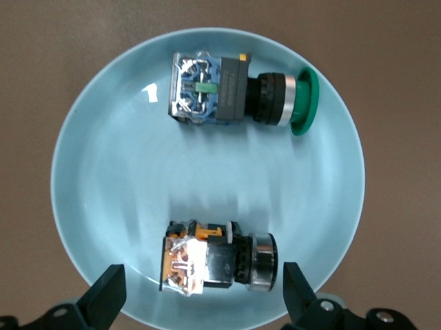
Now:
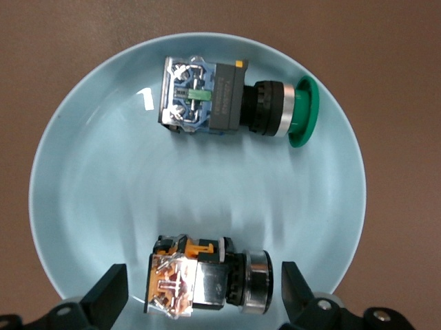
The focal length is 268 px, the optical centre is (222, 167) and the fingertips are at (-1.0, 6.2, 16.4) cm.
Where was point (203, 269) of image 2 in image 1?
[212, 250]
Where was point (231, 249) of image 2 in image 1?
[239, 232]
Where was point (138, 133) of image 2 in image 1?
[148, 125]
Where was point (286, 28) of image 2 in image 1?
[287, 21]
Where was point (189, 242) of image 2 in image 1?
[199, 226]
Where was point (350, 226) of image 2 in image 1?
[349, 210]
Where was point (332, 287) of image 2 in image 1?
[333, 267]
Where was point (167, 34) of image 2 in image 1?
[173, 29]
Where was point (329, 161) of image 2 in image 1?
[330, 149]
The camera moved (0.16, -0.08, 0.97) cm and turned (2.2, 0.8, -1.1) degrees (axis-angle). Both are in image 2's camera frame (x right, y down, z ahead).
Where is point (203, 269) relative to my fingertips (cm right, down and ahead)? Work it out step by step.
Same point in image 1: (212, 250)
Lens distortion: small
Corrected for the turn = (212, 250) rotated by (-2.2, -0.8, 1.1) degrees = (206, 261)
Shift in y = 261 − 269 = -8 px, too small to triangulate
Depth by eye ≈ 14.0 cm
Right of the camera = (x − centre x) × depth / focal length = (203 − 222) × 14.0 / 268 = -1.0 cm
Down from the camera = (y − centre y) × depth / focal length = (269 − 167) × 14.0 / 268 = 5.3 cm
From the fingertips = (right, down, depth) − fingertips = (-1.0, 5.3, 14.0) − (-1.0, 6.2, 16.4) = (0.0, -0.9, -2.4) cm
Between the fingers? maybe
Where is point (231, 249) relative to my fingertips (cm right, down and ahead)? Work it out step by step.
Same point in image 1: (239, 232)
Lens distortion: small
Corrected for the turn = (239, 232) rotated by (-2.2, -0.8, 1.1) degrees = (234, 243)
Shift in y = 243 − 249 = -6 px, too small to triangulate
Depth by eye ≈ 15.3 cm
Right of the camera = (x − centre x) × depth / focal length = (231 − 222) × 15.3 / 268 = 0.5 cm
Down from the camera = (y − centre y) × depth / focal length = (249 − 167) × 15.3 / 268 = 4.7 cm
From the fingertips = (right, down, depth) − fingertips = (0.5, 4.7, 15.3) − (-1.0, 6.2, 16.4) = (1.5, -1.5, -1.1) cm
Between the fingers? maybe
